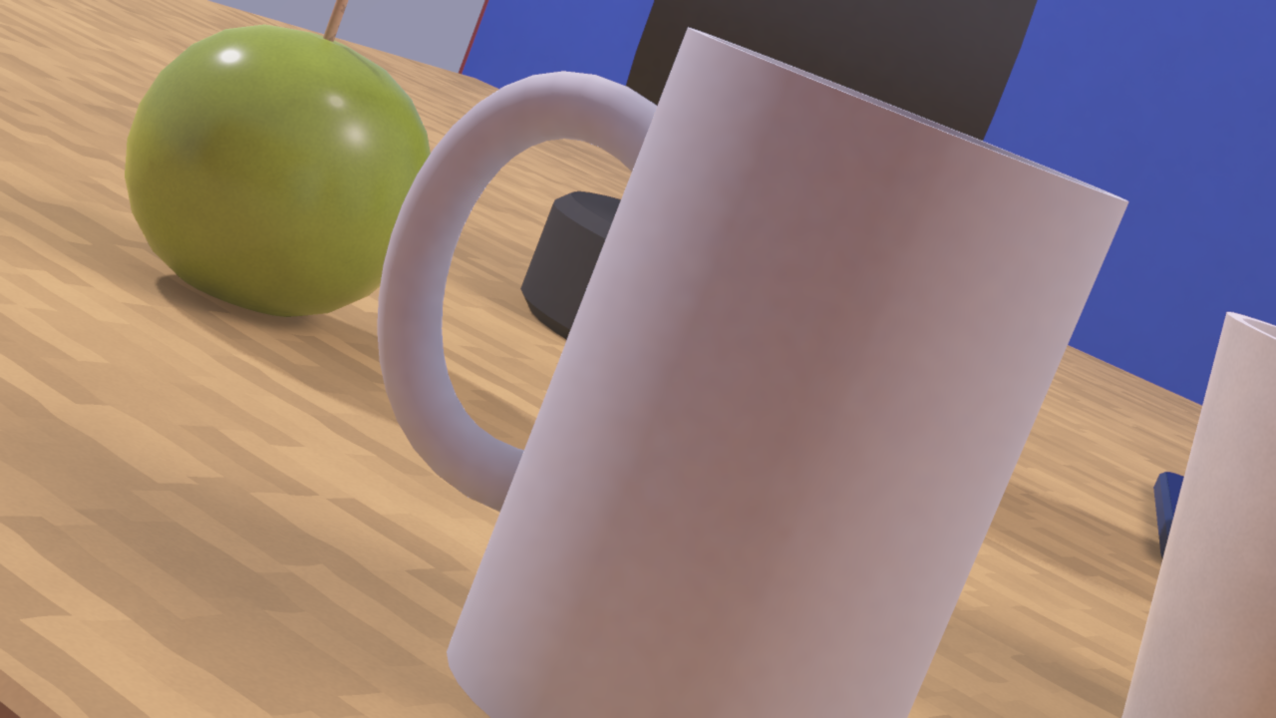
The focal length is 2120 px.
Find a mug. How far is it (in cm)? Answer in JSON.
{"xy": [745, 391], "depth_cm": 27.0}
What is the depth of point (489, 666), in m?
0.289
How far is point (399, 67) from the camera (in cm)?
126.9
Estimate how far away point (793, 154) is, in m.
0.267
